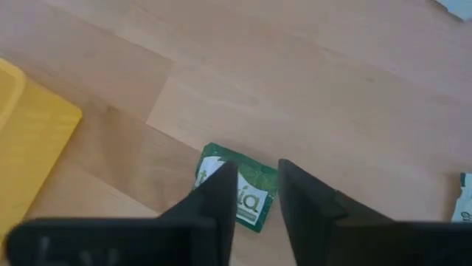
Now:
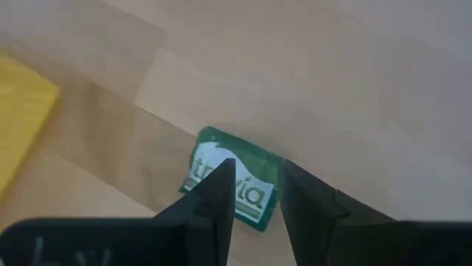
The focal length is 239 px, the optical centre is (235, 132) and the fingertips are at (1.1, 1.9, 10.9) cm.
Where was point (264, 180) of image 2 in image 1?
[259, 188]
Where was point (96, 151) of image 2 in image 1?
[113, 164]
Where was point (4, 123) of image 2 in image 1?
[35, 141]
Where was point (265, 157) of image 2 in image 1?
[259, 169]
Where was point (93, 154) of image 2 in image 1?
[109, 166]
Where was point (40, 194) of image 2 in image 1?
[64, 201]
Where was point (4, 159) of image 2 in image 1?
[35, 171]
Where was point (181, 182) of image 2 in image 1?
[187, 191]
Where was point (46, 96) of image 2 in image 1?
[71, 118]
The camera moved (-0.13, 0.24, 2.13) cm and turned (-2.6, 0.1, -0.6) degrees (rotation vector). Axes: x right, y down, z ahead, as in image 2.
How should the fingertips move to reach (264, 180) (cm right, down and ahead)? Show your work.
In image 1: (259, 188)
Lens distortion: small
With the camera's turn undone = (259, 188) rotated by (2.6, -0.1, 0.6) degrees = (258, 177)
Parallax in x = 258 - 264 = -6 px, too small to triangulate
Depth: about 11.5 cm
Right of the camera = (x - centre x) * depth / focal length = (264 - 235) * 11.5 / 239 = 1.4 cm
Down from the camera = (y - centre y) * depth / focal length = (180 - 132) * 11.5 / 239 = 2.3 cm
Offset = (right, down, depth) - fingertips = (1.4, 2.3, 11.5) - (1.1, 1.9, 10.9) = (0.3, 0.4, 0.6) cm
Would closing now pinch that exact spot? yes
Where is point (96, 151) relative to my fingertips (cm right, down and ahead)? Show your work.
In image 1: (113, 164)
Lens distortion: small
With the camera's turn undone = (113, 164) rotated by (2.6, -0.1, 0.6) degrees = (113, 152)
Parallax in x = 113 - 96 = 17 px
Pixels from centre = 113 - 235 = -122 px
Depth = (focal length * move right - pixels from centre * move ahead) / parallax = (239 * (-0.13) - (-122) * 2.13) / 17 = (-31.07 - (-259.86)) / 17 = 228.79 / 17 = 13.5 cm
Right of the camera = (x - centre x) * depth / focal length = (96 - 235) * 13.5 / 239 = -7.9 cm
Down from the camera = (y - centre y) * depth / focal length = (151 - 132) * 13.5 / 239 = 1.1 cm
Offset = (right, down, depth) - fingertips = (-7.9, 1.1, 13.5) - (1.1, 1.9, 10.9) = (-9.0, -0.8, 2.6) cm
Would closing now pinch that exact spot? no
